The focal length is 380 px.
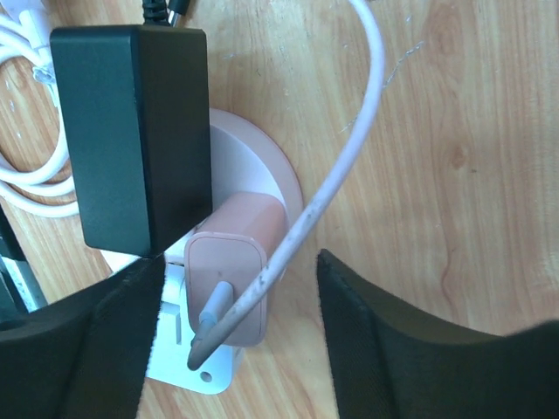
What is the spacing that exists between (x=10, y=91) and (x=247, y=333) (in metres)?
0.190

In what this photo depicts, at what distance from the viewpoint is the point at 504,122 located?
0.499 feet

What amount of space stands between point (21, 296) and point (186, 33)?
0.786 feet

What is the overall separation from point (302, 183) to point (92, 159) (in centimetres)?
9.6

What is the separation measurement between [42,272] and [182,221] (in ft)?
0.555

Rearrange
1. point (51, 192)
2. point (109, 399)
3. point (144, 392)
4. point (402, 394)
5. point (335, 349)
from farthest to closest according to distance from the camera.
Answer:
point (144, 392) > point (51, 192) > point (335, 349) > point (109, 399) > point (402, 394)

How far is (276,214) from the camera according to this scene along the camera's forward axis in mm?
140

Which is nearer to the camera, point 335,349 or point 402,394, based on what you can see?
point 402,394

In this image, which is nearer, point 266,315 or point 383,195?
point 266,315

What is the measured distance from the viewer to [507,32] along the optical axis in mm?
142

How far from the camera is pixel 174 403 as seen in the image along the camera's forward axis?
0.252m

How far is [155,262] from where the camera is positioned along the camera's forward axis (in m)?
0.128

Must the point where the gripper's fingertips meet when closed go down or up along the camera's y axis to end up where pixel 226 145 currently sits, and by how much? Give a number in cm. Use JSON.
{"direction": "up", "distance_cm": 4.4}

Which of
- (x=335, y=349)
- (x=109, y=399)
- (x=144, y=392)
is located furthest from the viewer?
(x=144, y=392)

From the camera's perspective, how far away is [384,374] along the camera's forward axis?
0.072 meters

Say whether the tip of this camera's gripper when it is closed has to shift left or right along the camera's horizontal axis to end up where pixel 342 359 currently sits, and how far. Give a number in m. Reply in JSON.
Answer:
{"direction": "right", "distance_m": 0.033}

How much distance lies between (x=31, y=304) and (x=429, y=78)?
28.4 centimetres

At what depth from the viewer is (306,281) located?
0.197 m

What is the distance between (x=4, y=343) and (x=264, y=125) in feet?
0.456

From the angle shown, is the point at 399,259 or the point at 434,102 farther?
the point at 399,259

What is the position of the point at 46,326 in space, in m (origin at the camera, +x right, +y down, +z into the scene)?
(-0.044, 0.022, 0.069)

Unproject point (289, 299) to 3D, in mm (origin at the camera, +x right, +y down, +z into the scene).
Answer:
(5, 48, 203)

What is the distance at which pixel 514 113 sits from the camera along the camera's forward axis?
15.0cm

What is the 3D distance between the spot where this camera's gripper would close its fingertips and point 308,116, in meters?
0.069

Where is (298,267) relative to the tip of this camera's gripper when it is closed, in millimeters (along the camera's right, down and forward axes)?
(25, 11, 47)

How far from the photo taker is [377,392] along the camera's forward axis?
3.00 inches

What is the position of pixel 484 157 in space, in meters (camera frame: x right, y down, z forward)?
(0.083, -0.021, 0.158)
